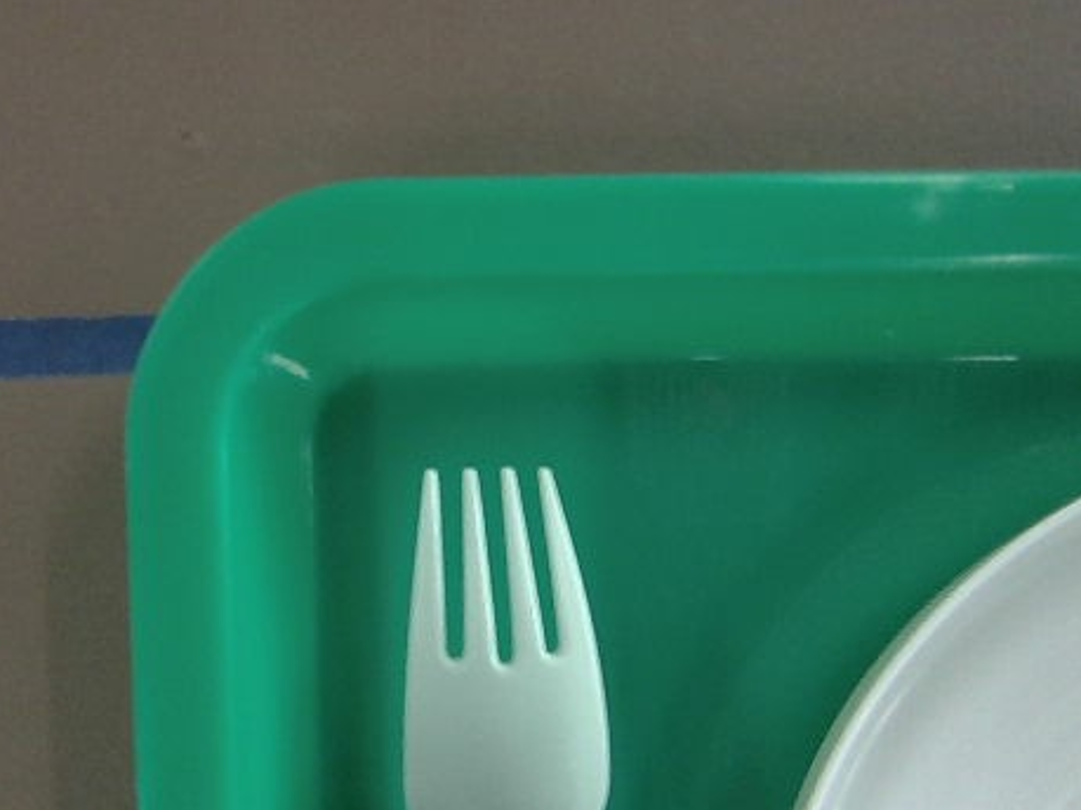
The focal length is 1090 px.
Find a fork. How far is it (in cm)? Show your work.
Location: (507, 735)
Opposite edges: (403, 761), (608, 761)
Span in the image = 608 − 403 = 205 px
Physical span ≈ 2.6 cm
Distance = focal length × physical span / span in the image = 1090 × 2.6 / 205 = 13.8 cm
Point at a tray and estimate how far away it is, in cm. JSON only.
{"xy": [799, 394], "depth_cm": 18.6}
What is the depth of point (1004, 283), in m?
0.160
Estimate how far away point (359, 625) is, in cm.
18.2
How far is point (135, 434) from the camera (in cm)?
15.1
